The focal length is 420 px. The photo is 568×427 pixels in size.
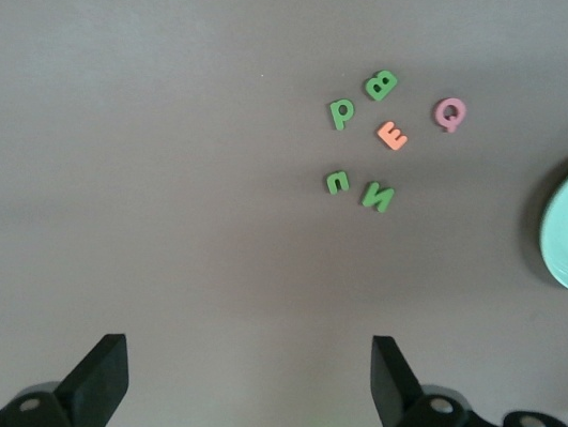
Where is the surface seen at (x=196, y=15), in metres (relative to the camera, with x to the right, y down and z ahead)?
(-0.094, -0.211, 0.434)

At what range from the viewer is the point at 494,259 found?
0.55 meters

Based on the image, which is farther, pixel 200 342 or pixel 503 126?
pixel 200 342

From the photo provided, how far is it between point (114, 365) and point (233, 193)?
0.37m

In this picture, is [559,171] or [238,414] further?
[238,414]

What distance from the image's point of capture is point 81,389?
4.54 inches

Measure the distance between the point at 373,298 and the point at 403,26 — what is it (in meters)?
0.34

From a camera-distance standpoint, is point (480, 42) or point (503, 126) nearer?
point (480, 42)

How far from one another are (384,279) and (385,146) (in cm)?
18.0

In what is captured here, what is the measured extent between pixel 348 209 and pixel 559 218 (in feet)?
0.88

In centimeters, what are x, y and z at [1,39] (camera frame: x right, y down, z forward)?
(-30.5, -18.8, 43.3)

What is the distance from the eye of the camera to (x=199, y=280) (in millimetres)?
545

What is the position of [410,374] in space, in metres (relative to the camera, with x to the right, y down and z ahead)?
(0.037, 0.048, 0.124)

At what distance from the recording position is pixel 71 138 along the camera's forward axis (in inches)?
18.62

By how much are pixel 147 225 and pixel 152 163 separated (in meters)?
0.08

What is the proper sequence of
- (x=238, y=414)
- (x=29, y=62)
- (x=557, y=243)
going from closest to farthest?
1. (x=29, y=62)
2. (x=557, y=243)
3. (x=238, y=414)

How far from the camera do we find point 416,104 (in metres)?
0.48

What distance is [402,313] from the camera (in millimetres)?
575

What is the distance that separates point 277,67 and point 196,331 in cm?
36.2

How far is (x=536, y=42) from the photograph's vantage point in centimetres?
45.8

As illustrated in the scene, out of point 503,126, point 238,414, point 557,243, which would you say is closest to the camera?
point 503,126

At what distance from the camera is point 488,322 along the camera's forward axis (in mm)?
586

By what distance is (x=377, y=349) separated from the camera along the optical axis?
0.489ft
